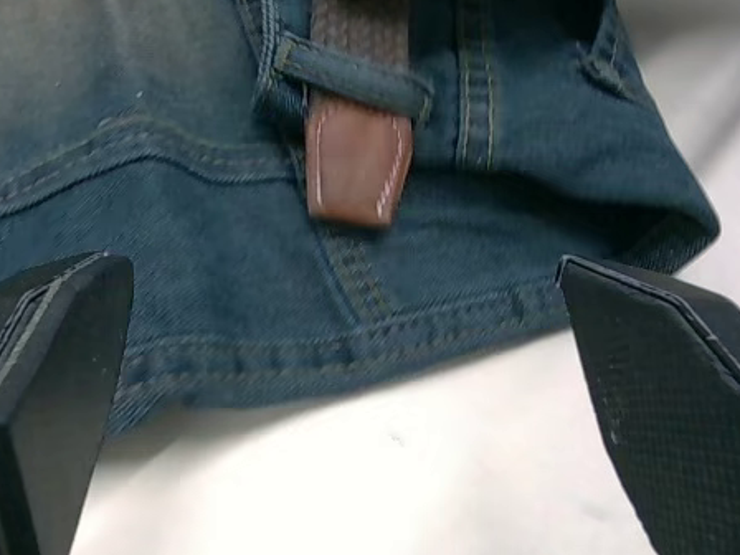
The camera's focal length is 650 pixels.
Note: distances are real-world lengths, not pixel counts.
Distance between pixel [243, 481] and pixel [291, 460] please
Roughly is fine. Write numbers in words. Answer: thirteen millimetres
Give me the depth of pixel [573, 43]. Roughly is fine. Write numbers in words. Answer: two hundred fourteen millimetres
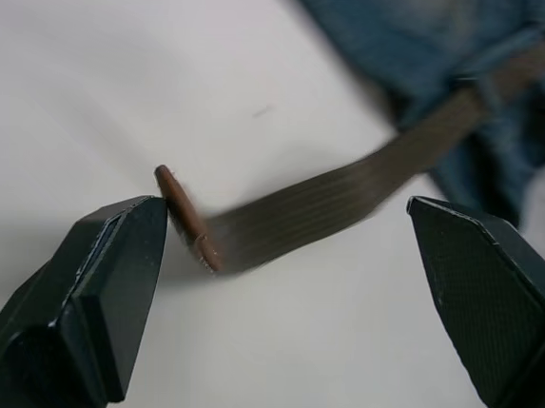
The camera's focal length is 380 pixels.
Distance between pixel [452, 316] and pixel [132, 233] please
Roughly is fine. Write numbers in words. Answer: sixty-nine millimetres
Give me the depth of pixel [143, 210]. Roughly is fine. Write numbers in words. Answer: eighty-one millimetres
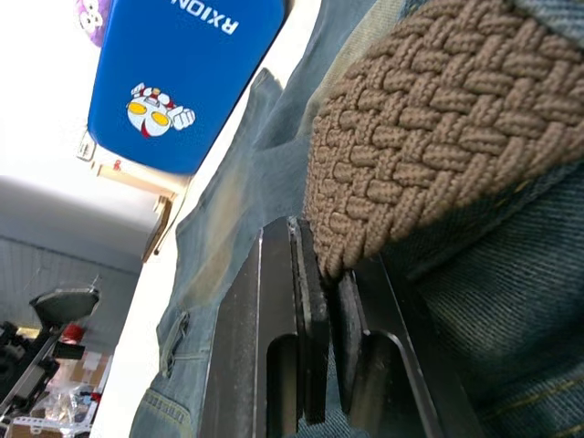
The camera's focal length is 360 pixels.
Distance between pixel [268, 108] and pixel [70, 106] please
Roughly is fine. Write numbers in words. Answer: six hundred one millimetres
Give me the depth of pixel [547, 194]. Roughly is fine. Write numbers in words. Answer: sixty-eight millimetres
